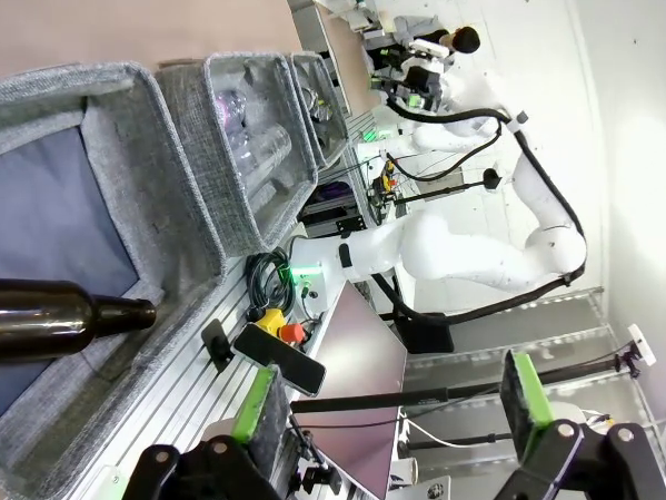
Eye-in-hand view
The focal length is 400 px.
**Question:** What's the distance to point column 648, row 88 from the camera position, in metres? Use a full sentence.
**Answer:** The distance between the lens and point column 648, row 88 is 1.876 m.

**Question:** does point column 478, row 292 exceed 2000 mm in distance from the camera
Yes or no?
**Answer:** yes

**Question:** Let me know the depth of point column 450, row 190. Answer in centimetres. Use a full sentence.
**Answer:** Point column 450, row 190 has a depth from the camera of 243.5 cm.

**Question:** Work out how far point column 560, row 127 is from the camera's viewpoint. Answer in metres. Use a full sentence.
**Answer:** The camera is separated from point column 560, row 127 by 2.953 m.

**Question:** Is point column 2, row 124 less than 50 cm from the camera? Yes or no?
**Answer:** yes

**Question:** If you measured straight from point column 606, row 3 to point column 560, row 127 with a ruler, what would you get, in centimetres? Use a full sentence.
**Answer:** Measured in 3D, the distance from point column 606, row 3 to point column 560, row 127 is 119.6 cm.

